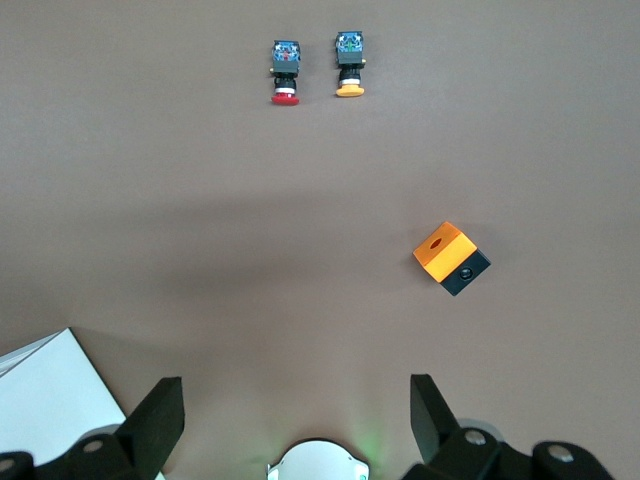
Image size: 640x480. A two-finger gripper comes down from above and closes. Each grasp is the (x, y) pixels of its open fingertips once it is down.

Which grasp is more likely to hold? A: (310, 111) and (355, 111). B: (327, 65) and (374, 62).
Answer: B

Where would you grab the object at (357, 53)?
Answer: [[330, 65], [371, 65]]

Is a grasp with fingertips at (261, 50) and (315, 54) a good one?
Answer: Yes

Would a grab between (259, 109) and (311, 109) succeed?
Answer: No

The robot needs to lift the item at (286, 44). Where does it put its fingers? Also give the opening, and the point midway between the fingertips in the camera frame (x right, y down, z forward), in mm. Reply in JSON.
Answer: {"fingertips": [[265, 73], [306, 75]], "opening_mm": 58, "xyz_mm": [-51, -232, 536]}

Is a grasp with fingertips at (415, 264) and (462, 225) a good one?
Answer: Yes

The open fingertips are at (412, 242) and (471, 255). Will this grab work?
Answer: No

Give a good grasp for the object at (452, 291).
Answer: [[427, 275], [470, 235]]

